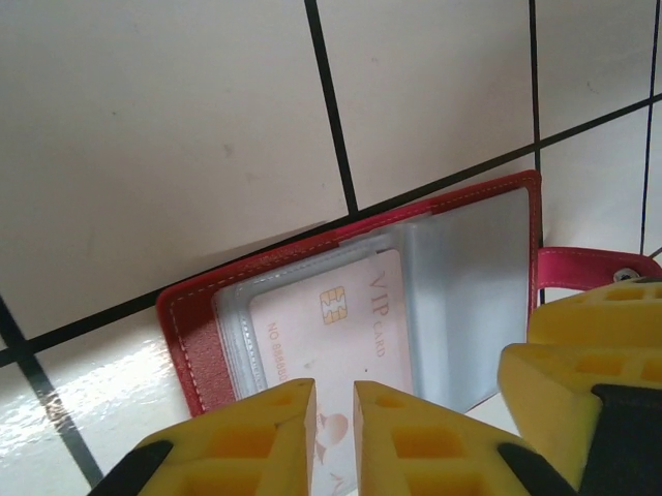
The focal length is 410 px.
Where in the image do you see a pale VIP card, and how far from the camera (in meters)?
[331,319], 0.133 meters

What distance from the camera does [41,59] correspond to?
3.50 inches

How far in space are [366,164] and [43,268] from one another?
0.096 meters

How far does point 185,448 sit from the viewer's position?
62mm

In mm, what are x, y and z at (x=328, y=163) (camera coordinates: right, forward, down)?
(0, 130, -28)

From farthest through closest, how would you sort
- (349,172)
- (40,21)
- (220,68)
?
(349,172) → (220,68) → (40,21)

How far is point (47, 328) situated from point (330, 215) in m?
0.084

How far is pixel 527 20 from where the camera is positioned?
0.161m

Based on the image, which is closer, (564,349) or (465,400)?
(564,349)

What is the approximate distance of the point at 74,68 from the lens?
92mm

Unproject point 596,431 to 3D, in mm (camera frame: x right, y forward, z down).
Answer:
(57, 86, 38)

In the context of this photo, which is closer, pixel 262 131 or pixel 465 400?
pixel 262 131

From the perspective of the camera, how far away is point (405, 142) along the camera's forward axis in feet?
0.471

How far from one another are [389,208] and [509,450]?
9.6cm

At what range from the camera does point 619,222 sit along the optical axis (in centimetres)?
23.2

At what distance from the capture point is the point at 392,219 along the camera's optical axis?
0.144 metres

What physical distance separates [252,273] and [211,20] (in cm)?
6.8

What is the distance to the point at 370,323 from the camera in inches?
5.60
